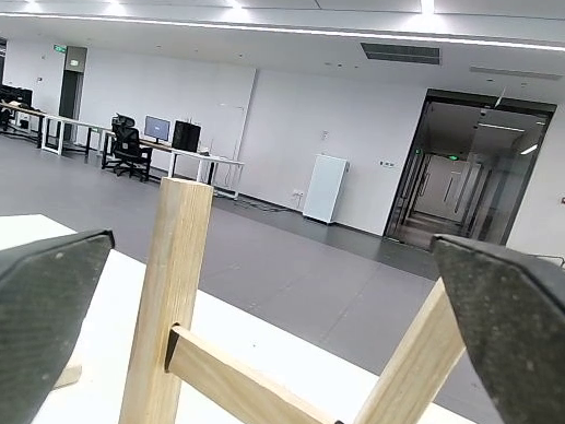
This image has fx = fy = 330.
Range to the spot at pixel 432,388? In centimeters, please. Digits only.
14
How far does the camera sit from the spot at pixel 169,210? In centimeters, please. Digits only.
21
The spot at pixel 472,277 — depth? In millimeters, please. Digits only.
76
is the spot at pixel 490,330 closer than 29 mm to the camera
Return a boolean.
False
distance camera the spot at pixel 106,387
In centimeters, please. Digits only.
32
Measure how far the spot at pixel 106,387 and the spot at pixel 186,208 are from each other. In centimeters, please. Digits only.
23
